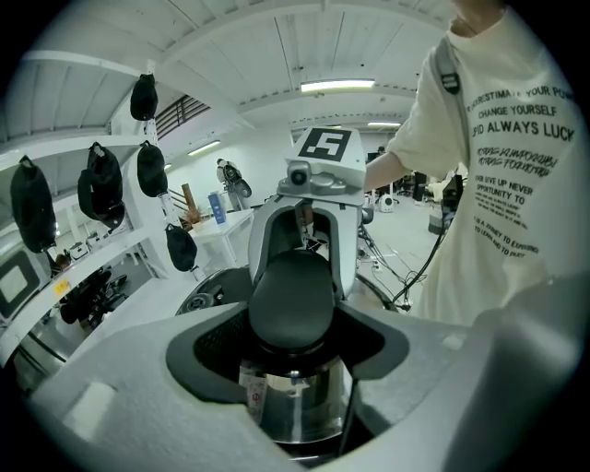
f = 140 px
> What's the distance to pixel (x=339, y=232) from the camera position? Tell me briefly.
I'd say 0.12 m.
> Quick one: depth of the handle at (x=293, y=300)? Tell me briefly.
Depth: 0.10 m.
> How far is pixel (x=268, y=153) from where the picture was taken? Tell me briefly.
About 3.85 m from the camera.
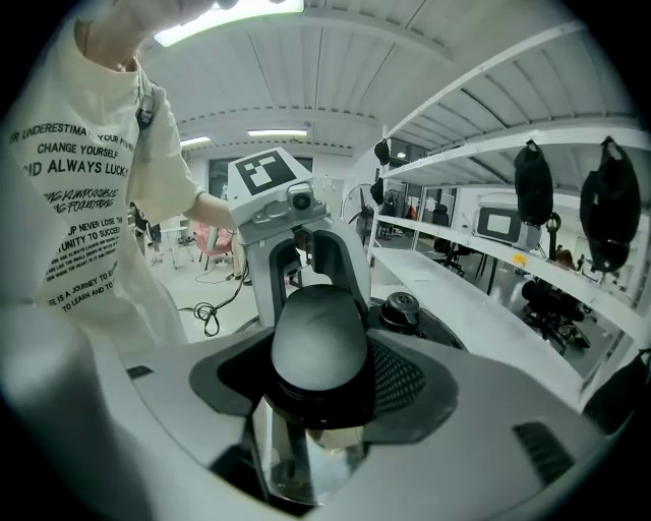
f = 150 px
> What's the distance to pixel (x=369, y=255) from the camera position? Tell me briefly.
I'd say 1.76 m.
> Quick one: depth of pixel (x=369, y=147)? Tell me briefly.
Depth: 3.32 m.
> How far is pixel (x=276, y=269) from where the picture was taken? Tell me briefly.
About 0.14 m from the camera.
